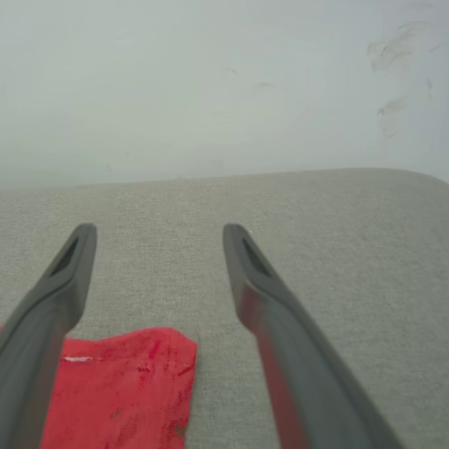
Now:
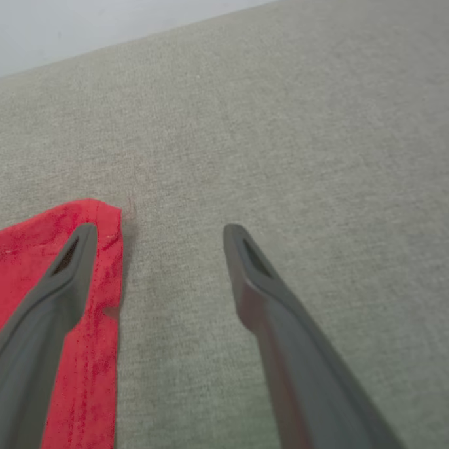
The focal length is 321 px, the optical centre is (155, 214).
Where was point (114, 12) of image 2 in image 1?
[176, 146]
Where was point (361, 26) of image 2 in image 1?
[381, 214]
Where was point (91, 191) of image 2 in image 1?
[164, 316]
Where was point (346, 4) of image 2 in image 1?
[370, 192]
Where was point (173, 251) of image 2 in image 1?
[230, 385]
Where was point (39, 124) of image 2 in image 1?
[119, 243]
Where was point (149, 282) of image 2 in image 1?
[210, 409]
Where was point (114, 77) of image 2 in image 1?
[181, 214]
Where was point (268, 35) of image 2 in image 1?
[307, 206]
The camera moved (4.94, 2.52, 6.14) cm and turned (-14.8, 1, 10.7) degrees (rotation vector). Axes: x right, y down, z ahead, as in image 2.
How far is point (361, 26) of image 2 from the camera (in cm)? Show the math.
In image 1: (381, 214)
Lens distortion: too large to triangulate
Estimated depth ≈ 24.6 cm
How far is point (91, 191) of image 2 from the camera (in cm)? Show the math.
In image 1: (164, 316)
Lens distortion: small
Without the rotation = (164, 316) rotated by (14.8, -1, -10.7) degrees = (169, 228)
Shift in x = 169 − 91 = 78 px
Pixels from centre = 169 − 155 = 14 px
Depth = (focal length × move right − pixels from centre × move ahead) ÷ shift = (321 × 4.94 − 14 × 6.14) ÷ 78 = (1585.74 − 85.96) ÷ 78 = 1499.78 ÷ 78 = 19.2 cm
